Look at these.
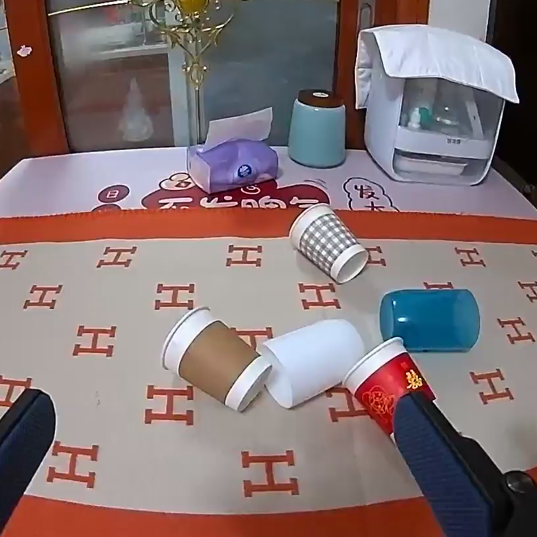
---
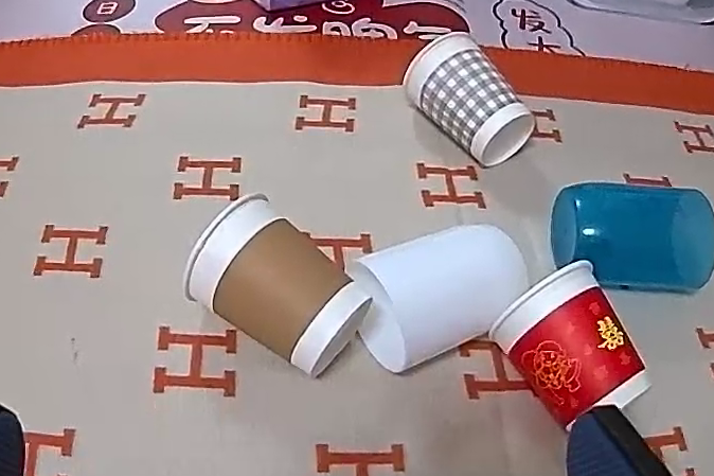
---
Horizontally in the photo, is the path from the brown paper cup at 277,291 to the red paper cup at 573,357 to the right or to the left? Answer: right
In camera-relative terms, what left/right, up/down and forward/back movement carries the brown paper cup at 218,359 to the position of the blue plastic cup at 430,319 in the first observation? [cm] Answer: 21.9cm to the right, then 2.6cm up, then 3.7cm forward
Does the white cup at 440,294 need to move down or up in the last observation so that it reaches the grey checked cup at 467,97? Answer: up
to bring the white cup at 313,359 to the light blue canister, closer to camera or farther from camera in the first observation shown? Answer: farther
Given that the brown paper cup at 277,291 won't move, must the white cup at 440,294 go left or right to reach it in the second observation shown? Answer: left
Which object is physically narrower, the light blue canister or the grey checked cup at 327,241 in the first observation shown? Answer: the grey checked cup
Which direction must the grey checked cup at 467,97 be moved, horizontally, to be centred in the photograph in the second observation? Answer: left
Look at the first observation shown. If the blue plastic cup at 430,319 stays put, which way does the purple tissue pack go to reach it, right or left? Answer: right
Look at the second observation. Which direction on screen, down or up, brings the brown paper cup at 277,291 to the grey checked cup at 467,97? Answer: up
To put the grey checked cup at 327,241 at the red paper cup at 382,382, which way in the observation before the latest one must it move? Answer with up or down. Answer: down
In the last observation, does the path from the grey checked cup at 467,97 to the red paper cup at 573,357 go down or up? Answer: down
